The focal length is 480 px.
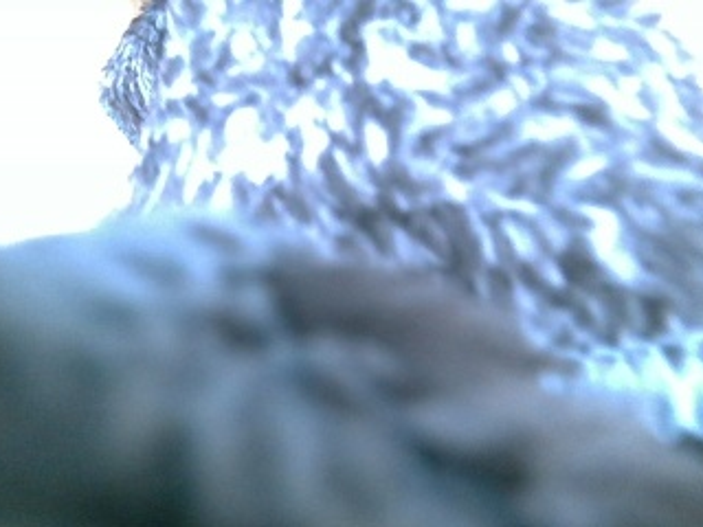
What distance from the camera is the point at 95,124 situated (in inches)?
5.32

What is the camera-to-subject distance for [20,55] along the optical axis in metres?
0.15

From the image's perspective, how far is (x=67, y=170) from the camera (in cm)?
12.7

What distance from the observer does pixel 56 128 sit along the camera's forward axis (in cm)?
13.4

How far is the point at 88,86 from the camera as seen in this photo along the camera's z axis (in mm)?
142

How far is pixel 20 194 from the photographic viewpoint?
0.401 ft
